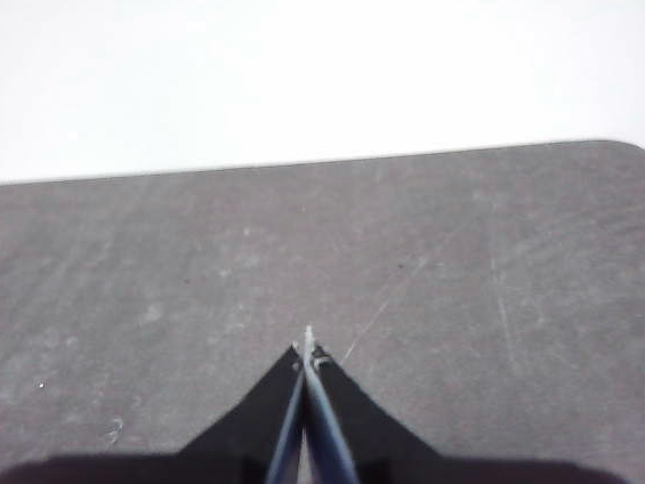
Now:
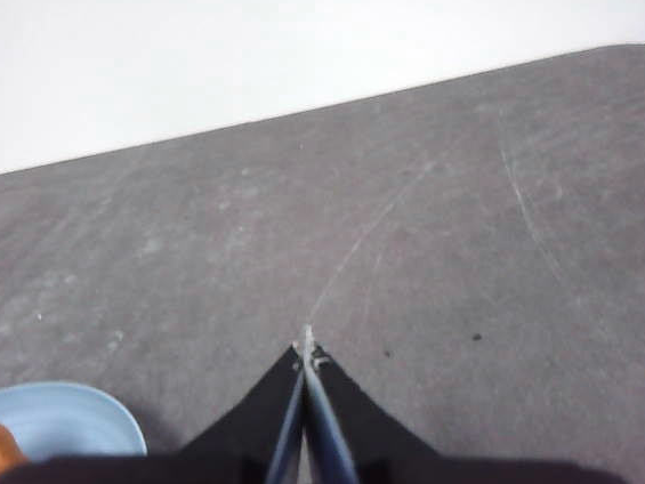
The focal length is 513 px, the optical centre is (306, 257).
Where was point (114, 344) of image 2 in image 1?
[115, 433]
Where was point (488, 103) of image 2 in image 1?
[483, 191]
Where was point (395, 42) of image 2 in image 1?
[403, 111]
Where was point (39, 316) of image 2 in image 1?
[40, 385]
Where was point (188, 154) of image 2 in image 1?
[191, 197]
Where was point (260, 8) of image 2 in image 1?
[278, 63]
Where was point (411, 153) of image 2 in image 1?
[408, 241]
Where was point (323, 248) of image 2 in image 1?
hidden
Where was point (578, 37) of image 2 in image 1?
[574, 127]
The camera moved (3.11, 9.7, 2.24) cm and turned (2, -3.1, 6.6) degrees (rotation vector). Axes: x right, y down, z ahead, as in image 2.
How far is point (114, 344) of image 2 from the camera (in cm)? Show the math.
Match in image 1: (115, 433)
Lens distortion: small
With the camera's turn undone = (115, 433) rotated by (-2, 3.1, -6.6) degrees = (166, 469)
Parallax in y = 469 - 344 = 125 px
Pixels from centre = 469 - 257 = 212 px
Depth = (focal length * move down - pixels from centre * move ahead) / parallax = (513 * 9.7 - 212 * 2.24) / 125 = (4976.1 - 474.88) / 125 = 4501.22 / 125 = 36.0 cm
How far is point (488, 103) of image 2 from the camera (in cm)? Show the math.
Match in image 1: (483, 191)
Lens distortion: small
With the camera's turn undone = (483, 191) rotated by (-2, 3.1, -6.6) degrees = (506, 186)
Parallax in y = 186 - 103 = 83 px
Pixels from centre = 186 - 257 = -71 px
Depth = (focal length * move down - pixels from centre * move ahead) / parallax = (513 * 9.7 - (-71) * 2.24) / 83 = (4976.1 - (-159.04)) / 83 = 5135.14 / 83 = 61.9 cm
